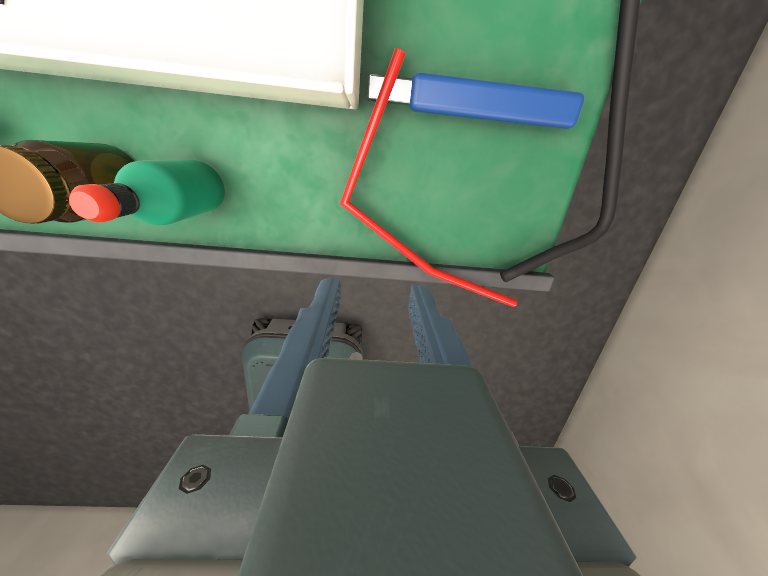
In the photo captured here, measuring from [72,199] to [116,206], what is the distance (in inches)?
0.94

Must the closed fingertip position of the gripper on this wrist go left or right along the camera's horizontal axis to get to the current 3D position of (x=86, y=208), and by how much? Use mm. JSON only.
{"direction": "left", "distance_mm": 217}

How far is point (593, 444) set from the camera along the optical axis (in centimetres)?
143.5

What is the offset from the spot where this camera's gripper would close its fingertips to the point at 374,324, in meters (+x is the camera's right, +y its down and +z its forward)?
(-0.039, 0.166, 1.152)

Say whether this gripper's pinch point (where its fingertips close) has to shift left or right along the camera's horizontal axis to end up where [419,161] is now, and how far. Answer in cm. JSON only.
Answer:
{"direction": "right", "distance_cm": 4.9}

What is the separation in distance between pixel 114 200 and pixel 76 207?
2.3 centimetres

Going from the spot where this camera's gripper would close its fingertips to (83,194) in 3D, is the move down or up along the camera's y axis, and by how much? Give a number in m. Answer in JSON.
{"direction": "up", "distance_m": 0.072}

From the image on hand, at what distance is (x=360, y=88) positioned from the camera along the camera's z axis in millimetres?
317

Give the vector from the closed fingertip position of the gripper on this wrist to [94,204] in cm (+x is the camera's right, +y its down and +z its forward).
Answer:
(-21.0, -6.6, 4.2)

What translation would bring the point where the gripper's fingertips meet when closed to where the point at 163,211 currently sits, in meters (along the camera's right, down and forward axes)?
(-0.202, -0.076, 0.098)

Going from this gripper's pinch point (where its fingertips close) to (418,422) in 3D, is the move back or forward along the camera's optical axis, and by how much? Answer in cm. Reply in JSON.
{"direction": "back", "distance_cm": 13.0}

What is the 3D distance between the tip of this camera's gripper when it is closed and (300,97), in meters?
0.238

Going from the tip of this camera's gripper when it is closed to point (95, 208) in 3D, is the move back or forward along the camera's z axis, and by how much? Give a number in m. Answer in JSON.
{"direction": "forward", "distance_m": 0.044}

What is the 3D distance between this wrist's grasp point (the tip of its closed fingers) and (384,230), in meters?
0.203

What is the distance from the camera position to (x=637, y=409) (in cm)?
122.4

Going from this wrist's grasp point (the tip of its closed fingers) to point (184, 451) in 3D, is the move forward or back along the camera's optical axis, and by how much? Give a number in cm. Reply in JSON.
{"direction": "back", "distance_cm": 11.5}

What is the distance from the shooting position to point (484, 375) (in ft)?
4.819

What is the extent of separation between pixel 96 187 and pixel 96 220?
0.025 meters

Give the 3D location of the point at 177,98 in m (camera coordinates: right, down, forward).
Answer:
(-0.229, -0.211, 0.315)

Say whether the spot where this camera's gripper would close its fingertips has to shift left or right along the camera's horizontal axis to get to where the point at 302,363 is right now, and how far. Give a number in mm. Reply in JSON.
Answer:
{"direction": "left", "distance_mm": 22}
